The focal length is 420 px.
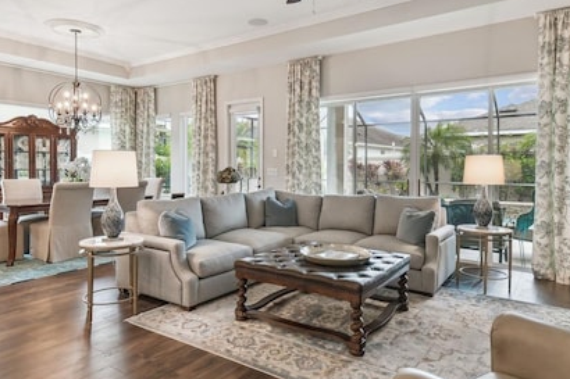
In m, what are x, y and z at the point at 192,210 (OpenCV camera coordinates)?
(-0.97, 0.21, 4.36)

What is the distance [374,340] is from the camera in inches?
116

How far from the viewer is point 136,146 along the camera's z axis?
28.1 feet

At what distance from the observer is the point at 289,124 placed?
633cm

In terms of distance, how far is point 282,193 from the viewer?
559 centimetres

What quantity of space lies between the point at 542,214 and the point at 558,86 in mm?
1358

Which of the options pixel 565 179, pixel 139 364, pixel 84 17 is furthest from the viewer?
pixel 84 17

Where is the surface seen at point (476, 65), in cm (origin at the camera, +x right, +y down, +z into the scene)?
(227, -148, 496)

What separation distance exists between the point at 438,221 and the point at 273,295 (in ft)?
6.45

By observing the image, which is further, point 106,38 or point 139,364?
point 106,38

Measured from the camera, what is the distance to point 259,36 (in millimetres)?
5913

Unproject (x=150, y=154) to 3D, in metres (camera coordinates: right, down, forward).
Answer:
(-2.76, -0.72, 8.46)

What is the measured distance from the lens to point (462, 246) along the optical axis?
5303 millimetres

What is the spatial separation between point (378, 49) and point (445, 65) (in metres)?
0.95

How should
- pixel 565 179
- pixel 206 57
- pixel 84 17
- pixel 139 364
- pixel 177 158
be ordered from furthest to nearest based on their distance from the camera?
pixel 177 158
pixel 206 57
pixel 84 17
pixel 565 179
pixel 139 364

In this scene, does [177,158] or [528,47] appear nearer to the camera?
[528,47]

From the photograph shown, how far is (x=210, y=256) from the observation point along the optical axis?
3.64 meters

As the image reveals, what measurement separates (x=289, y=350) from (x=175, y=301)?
123cm

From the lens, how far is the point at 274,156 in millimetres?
6725

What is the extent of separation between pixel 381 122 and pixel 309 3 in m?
1.91

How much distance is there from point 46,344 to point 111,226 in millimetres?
1044

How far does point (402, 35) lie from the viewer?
17.1ft

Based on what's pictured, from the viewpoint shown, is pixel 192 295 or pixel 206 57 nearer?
pixel 192 295
